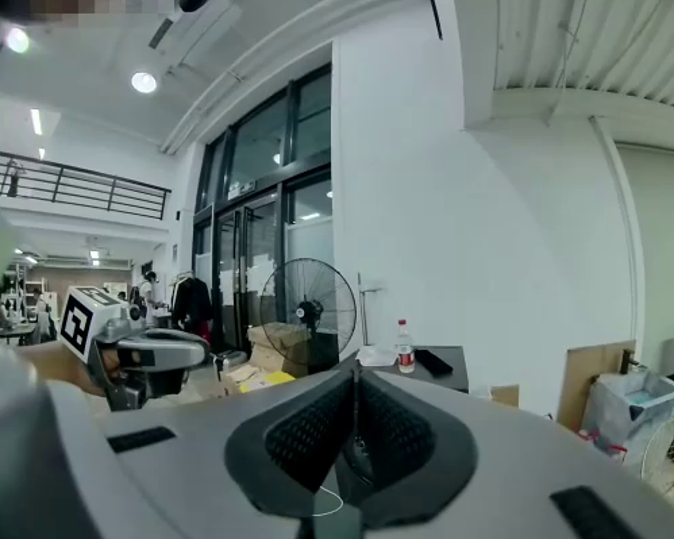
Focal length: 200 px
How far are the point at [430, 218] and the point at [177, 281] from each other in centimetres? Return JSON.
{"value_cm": 365}
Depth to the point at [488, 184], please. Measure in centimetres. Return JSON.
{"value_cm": 110}
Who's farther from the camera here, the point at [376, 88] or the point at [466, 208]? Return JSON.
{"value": "point at [376, 88]"}
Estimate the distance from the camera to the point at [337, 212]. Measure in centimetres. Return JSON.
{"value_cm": 170}
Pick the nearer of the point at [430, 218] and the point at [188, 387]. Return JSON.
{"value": "point at [430, 218]"}
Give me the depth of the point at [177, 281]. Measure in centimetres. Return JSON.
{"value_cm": 293}
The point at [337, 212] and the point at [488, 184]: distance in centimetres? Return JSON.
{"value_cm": 117}
